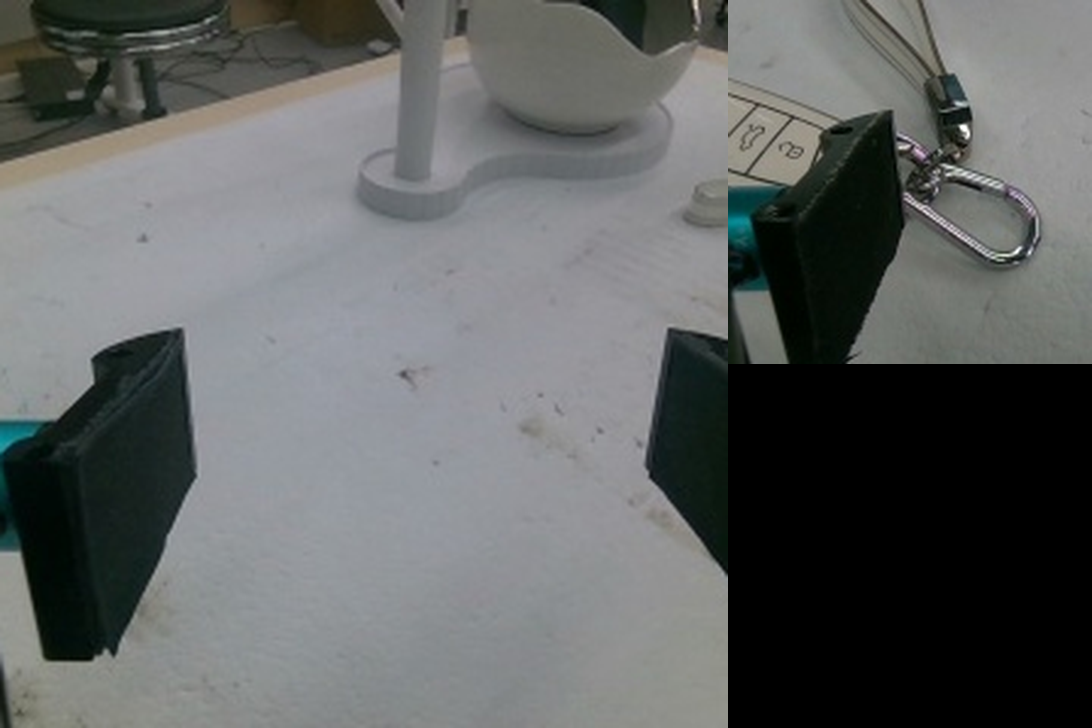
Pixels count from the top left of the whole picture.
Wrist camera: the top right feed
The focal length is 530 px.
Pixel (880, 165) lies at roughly 9.8 centimetres from the camera.
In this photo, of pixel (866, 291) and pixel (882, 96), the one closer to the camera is pixel (866, 291).
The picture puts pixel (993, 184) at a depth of 13.6 centimetres.
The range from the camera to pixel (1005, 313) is 12.4 centimetres.
